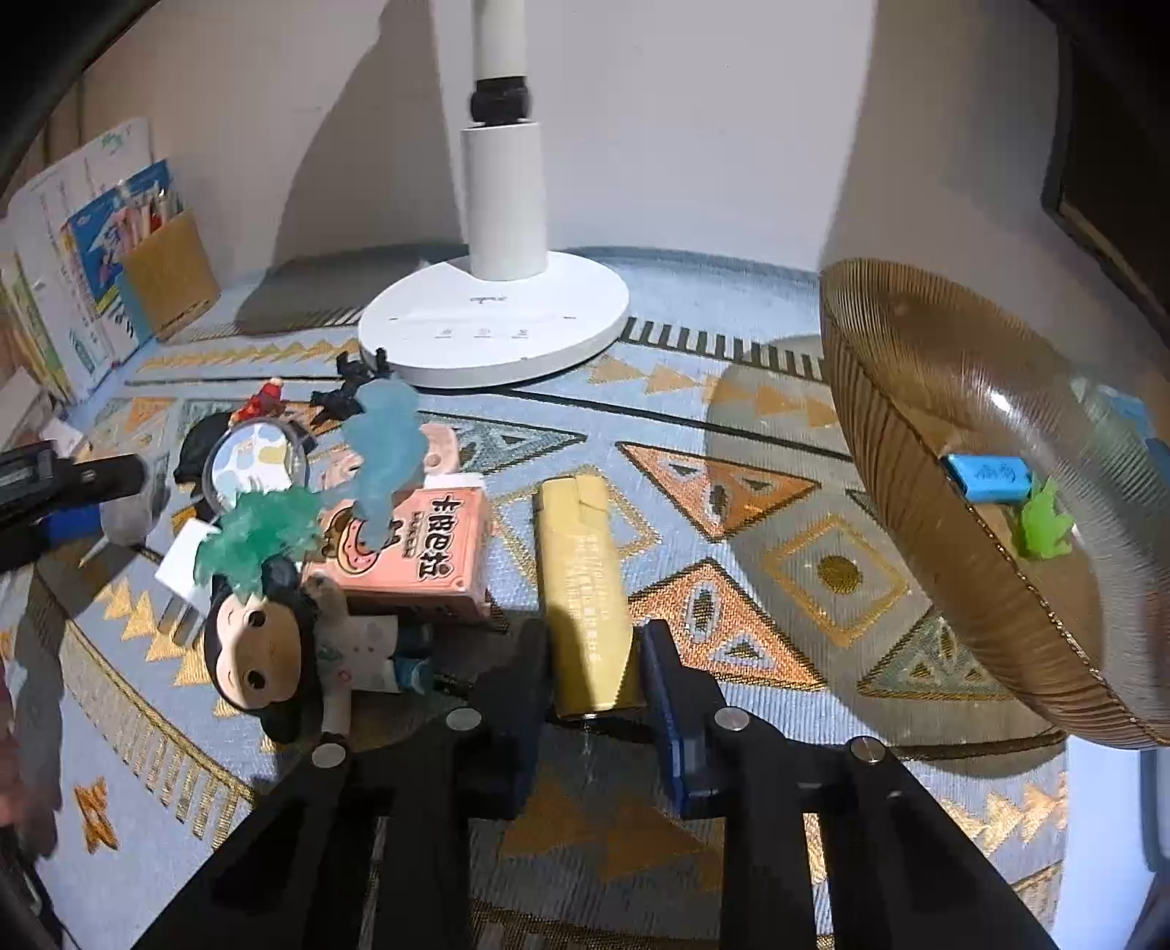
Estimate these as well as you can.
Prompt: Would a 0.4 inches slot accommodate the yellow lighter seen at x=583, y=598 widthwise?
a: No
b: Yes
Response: a

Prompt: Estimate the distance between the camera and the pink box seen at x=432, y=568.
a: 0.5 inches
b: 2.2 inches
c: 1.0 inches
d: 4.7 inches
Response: d

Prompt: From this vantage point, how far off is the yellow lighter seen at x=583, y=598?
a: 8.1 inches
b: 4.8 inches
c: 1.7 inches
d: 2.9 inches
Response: b

